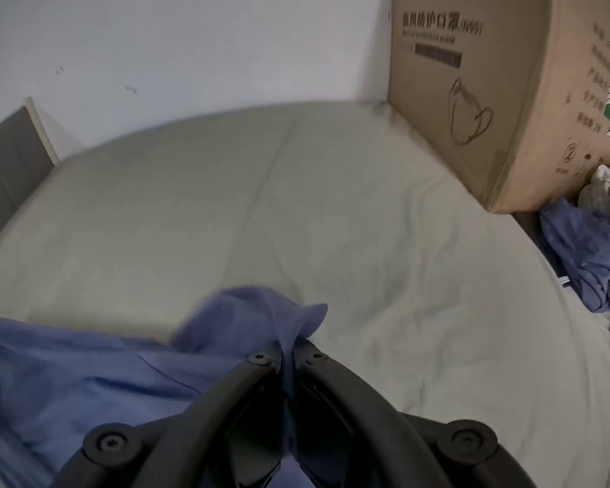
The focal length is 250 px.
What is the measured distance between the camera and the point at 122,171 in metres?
0.494

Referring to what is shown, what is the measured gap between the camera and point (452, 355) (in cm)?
20.2

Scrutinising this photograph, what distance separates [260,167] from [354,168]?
17.2 centimetres

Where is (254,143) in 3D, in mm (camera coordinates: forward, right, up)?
(513, -111, 224)

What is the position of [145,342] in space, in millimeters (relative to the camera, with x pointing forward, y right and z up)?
(210, -167, -106)

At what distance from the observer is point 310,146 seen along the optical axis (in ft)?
1.597

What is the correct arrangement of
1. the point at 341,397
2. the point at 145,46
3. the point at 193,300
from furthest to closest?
the point at 145,46 → the point at 193,300 → the point at 341,397

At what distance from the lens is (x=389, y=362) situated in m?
0.206

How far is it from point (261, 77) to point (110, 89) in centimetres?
59.7

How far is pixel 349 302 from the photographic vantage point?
25.1cm

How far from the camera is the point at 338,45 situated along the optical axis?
61.3cm

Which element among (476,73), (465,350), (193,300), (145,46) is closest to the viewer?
(465,350)

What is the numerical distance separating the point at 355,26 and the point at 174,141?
2.176 feet

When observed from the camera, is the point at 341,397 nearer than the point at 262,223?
Yes

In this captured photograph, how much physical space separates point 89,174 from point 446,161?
94.8 cm

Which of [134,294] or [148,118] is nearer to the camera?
[134,294]

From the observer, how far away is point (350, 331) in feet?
0.754

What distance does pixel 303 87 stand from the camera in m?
0.717

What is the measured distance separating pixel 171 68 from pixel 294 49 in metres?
0.423

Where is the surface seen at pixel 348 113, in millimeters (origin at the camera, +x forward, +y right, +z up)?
(635, 128, 372)

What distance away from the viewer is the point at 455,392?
17.8 centimetres

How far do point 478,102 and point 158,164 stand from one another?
0.680 m

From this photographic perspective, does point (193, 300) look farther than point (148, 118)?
No
